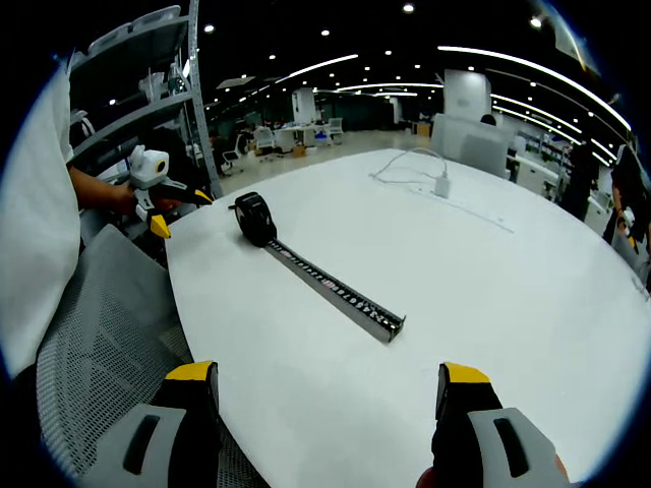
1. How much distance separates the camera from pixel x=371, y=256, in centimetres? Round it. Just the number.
30
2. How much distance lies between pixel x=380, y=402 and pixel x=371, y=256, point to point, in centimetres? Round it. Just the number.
20
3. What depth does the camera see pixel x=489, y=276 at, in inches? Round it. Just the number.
10
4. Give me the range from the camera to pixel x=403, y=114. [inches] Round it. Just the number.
177
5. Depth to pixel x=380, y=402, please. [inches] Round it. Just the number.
6
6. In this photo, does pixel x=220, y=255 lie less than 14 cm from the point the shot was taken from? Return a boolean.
False
